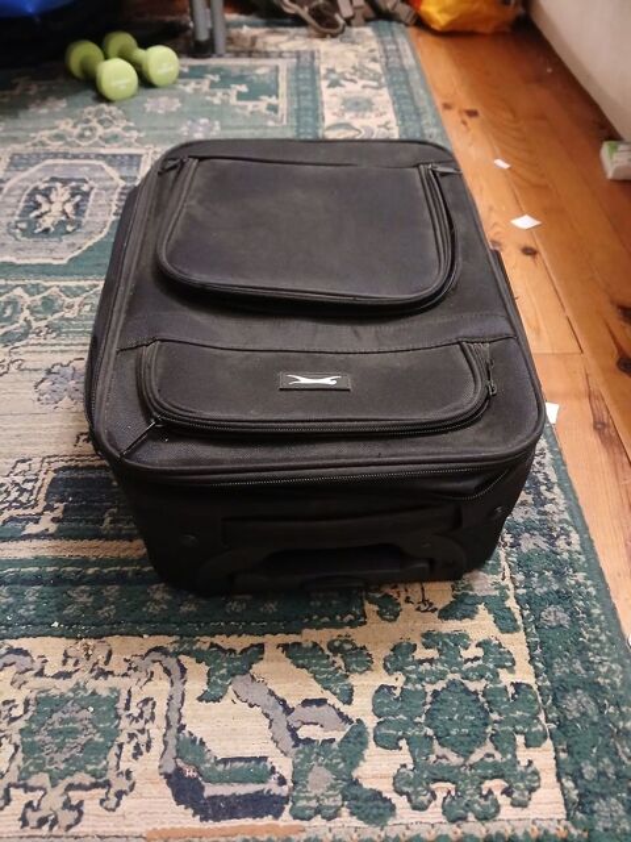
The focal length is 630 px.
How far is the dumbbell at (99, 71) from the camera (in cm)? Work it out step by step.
Endpoints: (67, 48), (135, 93)
Real size ≈ 18.1 cm
Apparent size = √((135 - 67)² + (93 - 48)²) = 82 px
Depth = focal length × real size / apparent size = 630 × 18.1 / 82 = 139.1 cm
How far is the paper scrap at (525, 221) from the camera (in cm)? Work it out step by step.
Endpoints: (511, 221), (540, 222)
Real size ≈ 5.0 cm
Apparent size = √((540 - 511)² + (222 - 221)²) = 29 px
Depth = focal length × real size / apparent size = 630 × 5.0 / 29 = 108.6 cm
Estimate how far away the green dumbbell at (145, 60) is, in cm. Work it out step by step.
Endpoints: (106, 35), (178, 76)
Real size ≈ 19.0 cm
Apparent size = √((178 - 106)² + (76 - 35)²) = 83 px
Depth = focal length × real size / apparent size = 630 × 19.0 / 83 = 144.2 cm
